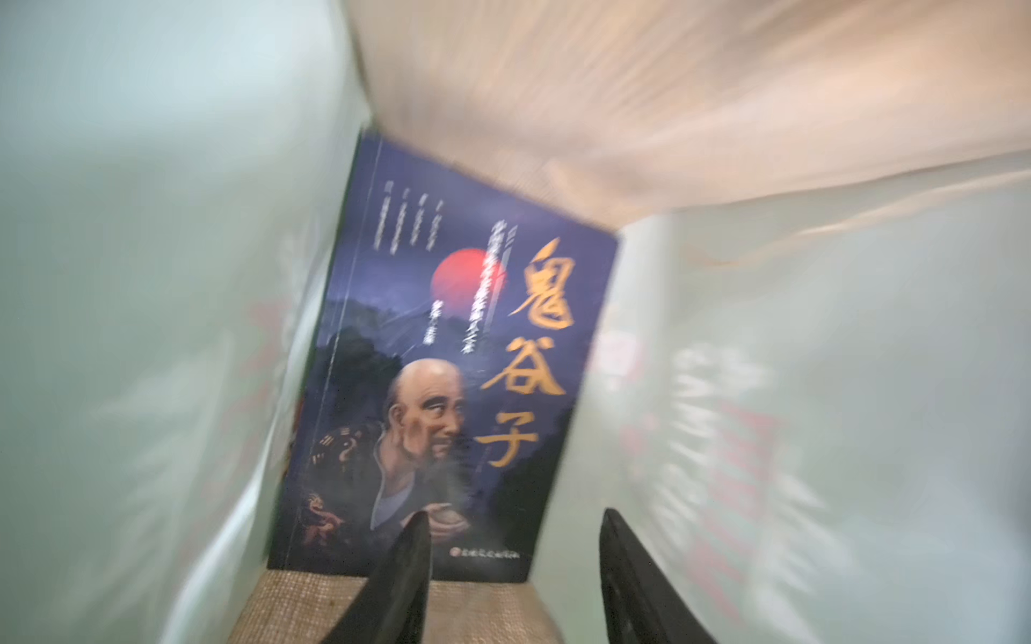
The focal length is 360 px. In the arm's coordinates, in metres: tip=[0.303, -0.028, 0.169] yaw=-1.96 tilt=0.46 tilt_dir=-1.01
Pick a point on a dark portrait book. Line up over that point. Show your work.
Dark portrait book: at (445, 363)
Going straight down, the gripper lands at: (458, 396)
Error right in the image ≈ -0.006 m
Error up in the image ≈ 0.018 m
Image right, in the arm's axes = (cos(yaw), sin(yaw)) = (cos(-1.96), sin(-1.96)) = (-0.379, -0.925)
Image up, in the arm's axes = (-sin(yaw), cos(yaw)) = (0.925, -0.379)
Move = error right * image right + error up * image up = -0.006 * (-0.379, -0.925) + 0.018 * (0.925, -0.379) = (0.019, -0.001) m
New position = tip + move = (0.303, -0.028) + (0.019, -0.001) = (0.322, -0.029) m
Length of the move = sqrt(0.019^2 + (-0.001)^2) = 0.019 m
Lined up before the move (within 0.02 m)? 0.019 < 0.02, so yes
